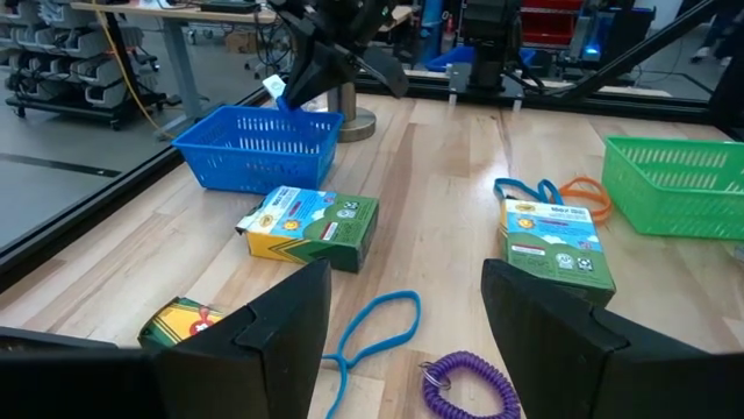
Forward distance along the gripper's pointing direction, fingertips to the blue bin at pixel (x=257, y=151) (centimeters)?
Still 25.4 cm.

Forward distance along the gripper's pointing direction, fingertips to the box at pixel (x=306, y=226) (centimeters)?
Still 19.3 cm.

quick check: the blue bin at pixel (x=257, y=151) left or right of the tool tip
Left, judging by the image.

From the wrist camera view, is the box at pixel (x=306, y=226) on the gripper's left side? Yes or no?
yes

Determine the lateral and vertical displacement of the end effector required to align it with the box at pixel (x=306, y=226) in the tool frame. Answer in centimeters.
Shift 6.8 cm to the left and 6.1 cm down.

